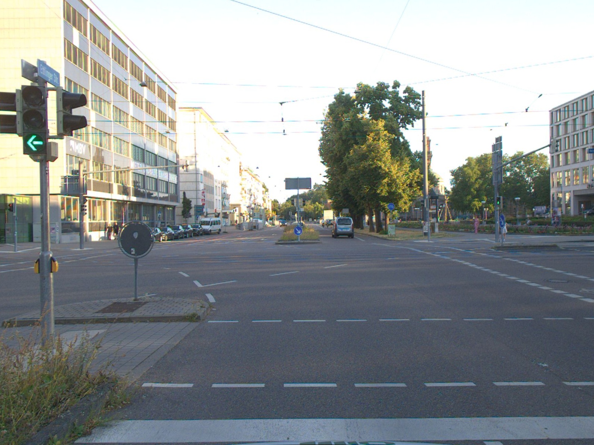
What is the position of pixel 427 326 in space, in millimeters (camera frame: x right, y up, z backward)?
(1987, -1511, -9063)

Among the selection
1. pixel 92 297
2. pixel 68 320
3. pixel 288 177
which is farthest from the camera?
pixel 288 177

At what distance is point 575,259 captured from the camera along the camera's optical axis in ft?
66.8

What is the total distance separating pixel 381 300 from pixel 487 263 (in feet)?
29.5

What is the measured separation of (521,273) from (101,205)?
5563 centimetres

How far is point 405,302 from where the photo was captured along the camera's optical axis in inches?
464

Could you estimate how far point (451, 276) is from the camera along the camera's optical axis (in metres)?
16.5

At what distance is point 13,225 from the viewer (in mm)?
49722

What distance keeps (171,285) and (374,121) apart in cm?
6035

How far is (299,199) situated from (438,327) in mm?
37591

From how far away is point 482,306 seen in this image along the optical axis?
1117cm

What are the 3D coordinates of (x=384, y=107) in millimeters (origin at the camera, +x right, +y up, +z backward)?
(9898, 12414, -67282)

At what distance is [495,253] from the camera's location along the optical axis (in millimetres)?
23701

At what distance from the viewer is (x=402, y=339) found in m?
8.08

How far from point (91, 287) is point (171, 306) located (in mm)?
5674

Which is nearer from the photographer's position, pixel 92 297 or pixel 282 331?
pixel 282 331

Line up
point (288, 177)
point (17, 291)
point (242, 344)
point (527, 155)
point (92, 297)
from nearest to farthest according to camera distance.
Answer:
point (242, 344), point (92, 297), point (17, 291), point (527, 155), point (288, 177)

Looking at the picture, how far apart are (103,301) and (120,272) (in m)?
7.83

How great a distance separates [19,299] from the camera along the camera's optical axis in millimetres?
13691

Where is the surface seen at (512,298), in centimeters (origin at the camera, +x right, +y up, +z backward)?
(443, -149, -1217)

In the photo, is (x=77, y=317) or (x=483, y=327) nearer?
(x=483, y=327)

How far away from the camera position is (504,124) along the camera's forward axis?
2599 cm
